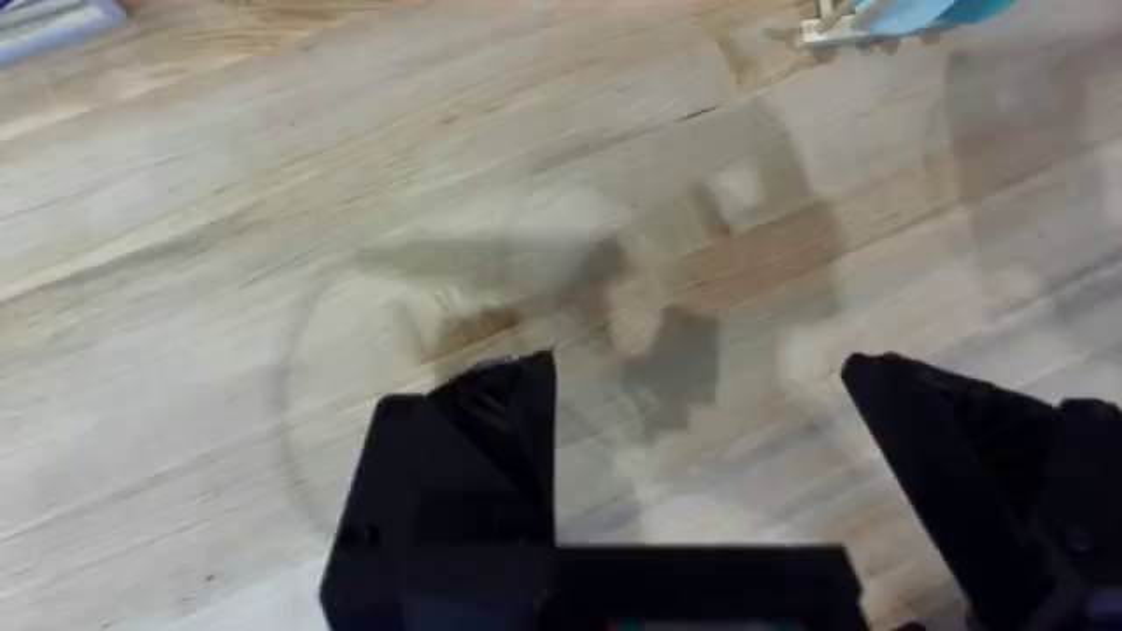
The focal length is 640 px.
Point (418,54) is 0 centimetres above the work surface.
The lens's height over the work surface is 44 centimetres.
